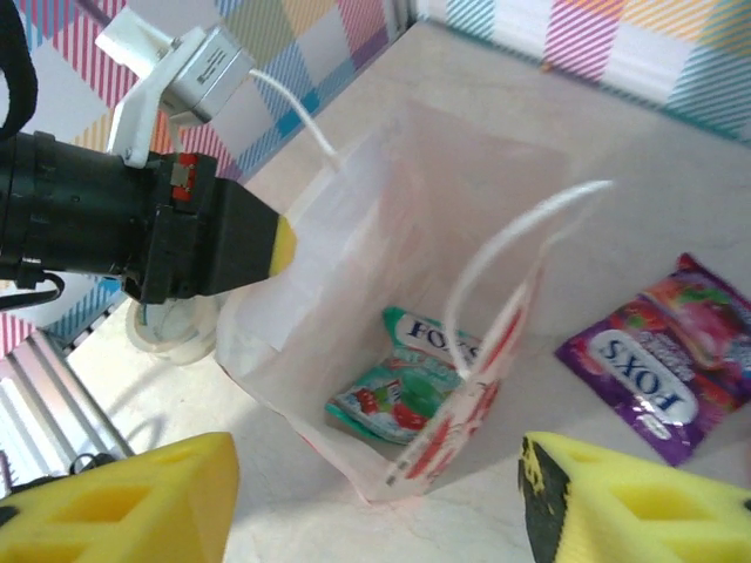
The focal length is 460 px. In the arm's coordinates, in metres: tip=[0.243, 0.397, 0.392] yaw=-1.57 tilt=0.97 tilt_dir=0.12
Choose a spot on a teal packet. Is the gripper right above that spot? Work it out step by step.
Teal packet: at (405, 381)
Going straight down, the gripper lands at: (444, 519)
Error right in the picture ≈ -0.026 m
Error up in the picture ≈ 0.116 m
Picture right, in the arm's axes = (cos(yaw), sin(yaw)) = (cos(-1.57), sin(-1.57)) = (0.001, -1.000)
Picture up, in the arm's axes = (-sin(yaw), cos(yaw)) = (1.000, 0.001)
Move = error right · picture right + error up · picture up = -0.026 · (0.001, -1.000) + 0.116 · (1.000, 0.001) = (0.116, 0.026) m
New position = tip + move = (0.243, 0.397) + (0.116, 0.026) = (0.359, 0.423) m
Distance to move = √(0.116² + 0.026²) = 0.119 m
Lined up (within 0.02 m)? 0.119 ≥ 0.02, so no
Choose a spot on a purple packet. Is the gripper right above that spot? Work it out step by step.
Purple packet: at (663, 375)
Going straight down, the gripper lands at: (444, 519)
Error right in the picture ≈ 0.202 m
Error up in the picture ≈ 0.110 m
Picture right, in the arm's axes = (cos(yaw), sin(yaw)) = (cos(-1.57), sin(-1.57)) = (0.001, -1.000)
Picture up, in the arm's axes = (-sin(yaw), cos(yaw)) = (1.000, 0.001)
Move = error right · picture right + error up · picture up = 0.202 · (0.001, -1.000) + 0.110 · (1.000, 0.001) = (0.110, -0.202) m
New position = tip + move = (0.243, 0.397) + (0.110, -0.202) = (0.353, 0.195) m
Distance to move = √(0.110² + (-0.202)²) = 0.230 m
Lined up (within 0.02 m)? 0.230 ≥ 0.02, so no
